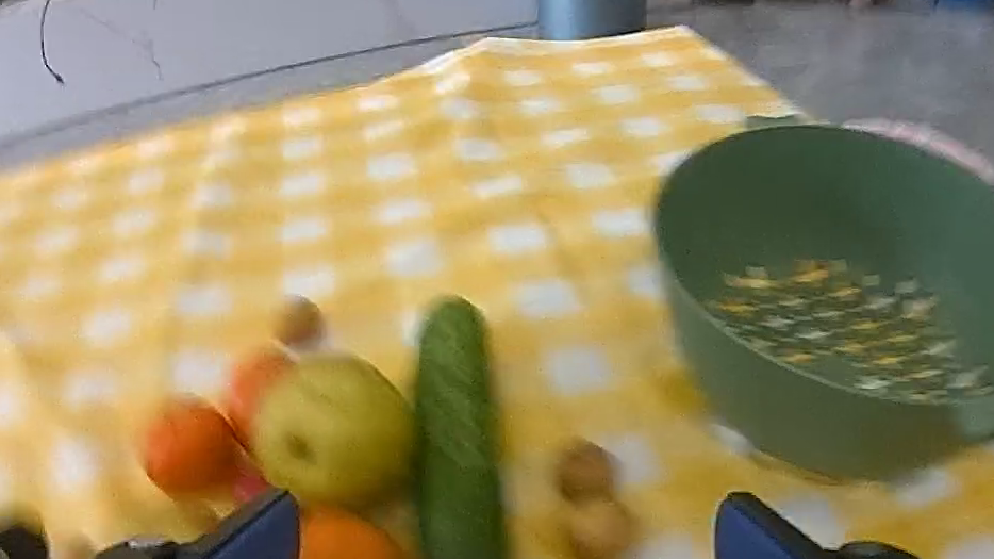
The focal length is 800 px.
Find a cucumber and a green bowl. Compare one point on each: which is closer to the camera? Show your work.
Cucumber: at (459, 488), depth ≈ 28.7 cm
Green bowl: at (784, 194), depth ≈ 39.8 cm
Depths: 28.7 < 39.8
Closer: cucumber
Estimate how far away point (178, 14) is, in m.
1.54
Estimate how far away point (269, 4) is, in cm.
159.4
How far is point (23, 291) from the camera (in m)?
0.46
